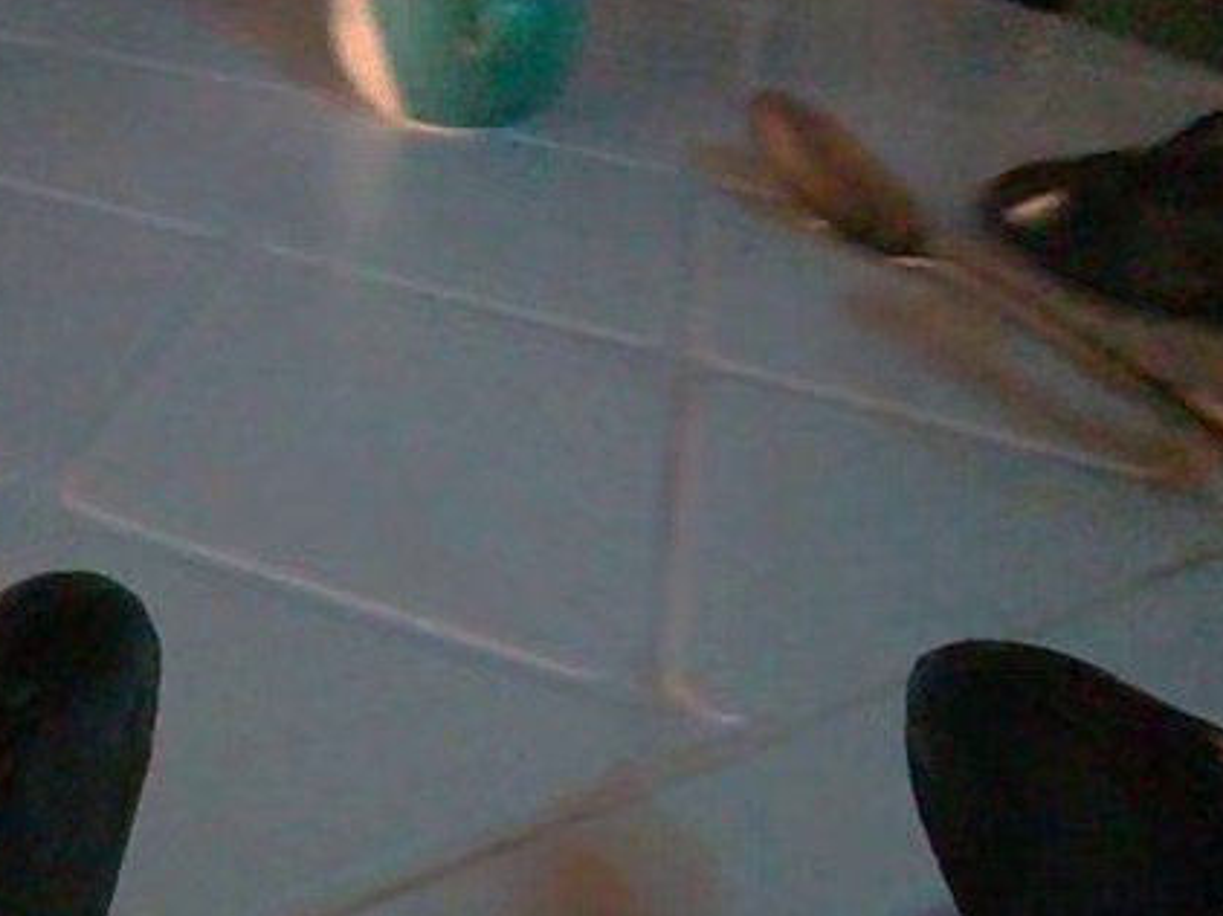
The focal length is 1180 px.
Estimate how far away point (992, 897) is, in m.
0.087
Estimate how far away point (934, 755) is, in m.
0.097
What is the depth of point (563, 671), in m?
0.173
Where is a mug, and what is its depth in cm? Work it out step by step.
Location: (462, 1)
Edge pixels: (328, 13), (583, 13)
Span in the image = 583 − 328 = 255 px
Actual span ≈ 7.2 cm
Depth = focal length × actual span ÷ span in the image = 1180 × 7.2 ÷ 255 = 33.3 cm
